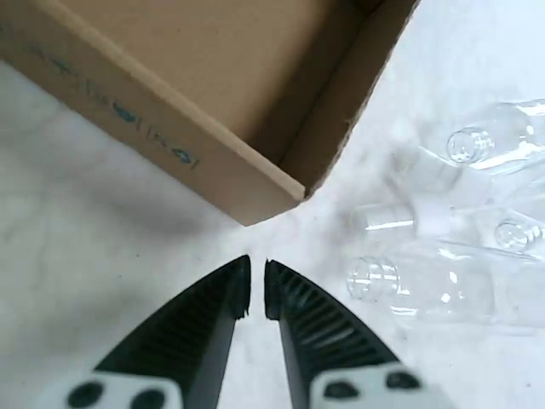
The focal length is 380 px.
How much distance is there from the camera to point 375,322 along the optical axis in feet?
0.655

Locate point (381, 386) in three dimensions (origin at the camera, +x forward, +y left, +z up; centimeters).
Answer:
(7.3, -1.9, -3.5)

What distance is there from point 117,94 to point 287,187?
64 mm

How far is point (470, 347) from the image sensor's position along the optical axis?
0.709 feet

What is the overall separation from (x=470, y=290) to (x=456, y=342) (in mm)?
30

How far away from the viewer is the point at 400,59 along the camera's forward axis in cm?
23.8

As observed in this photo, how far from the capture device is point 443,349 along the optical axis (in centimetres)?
20.9

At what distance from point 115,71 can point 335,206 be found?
0.128 m

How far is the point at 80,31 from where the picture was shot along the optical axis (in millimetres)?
105

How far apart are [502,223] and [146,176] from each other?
0.676 feet

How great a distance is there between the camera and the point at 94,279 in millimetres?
154

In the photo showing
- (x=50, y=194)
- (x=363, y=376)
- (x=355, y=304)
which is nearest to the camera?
(x=363, y=376)

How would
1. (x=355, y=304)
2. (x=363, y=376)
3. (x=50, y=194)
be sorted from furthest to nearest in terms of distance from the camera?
(x=355, y=304) > (x=50, y=194) > (x=363, y=376)

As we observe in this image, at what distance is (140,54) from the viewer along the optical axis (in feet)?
0.560

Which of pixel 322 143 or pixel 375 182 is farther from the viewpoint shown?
pixel 375 182

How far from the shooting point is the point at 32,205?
15.1 cm

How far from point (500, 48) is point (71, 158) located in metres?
0.295

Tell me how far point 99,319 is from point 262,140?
106mm

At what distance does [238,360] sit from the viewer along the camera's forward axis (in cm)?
16.9

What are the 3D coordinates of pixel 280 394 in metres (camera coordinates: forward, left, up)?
(0.174, 0.000, -0.085)

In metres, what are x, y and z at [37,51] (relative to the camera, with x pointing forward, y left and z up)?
(0.128, 0.081, 0.051)

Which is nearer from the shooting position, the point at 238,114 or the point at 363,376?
the point at 363,376
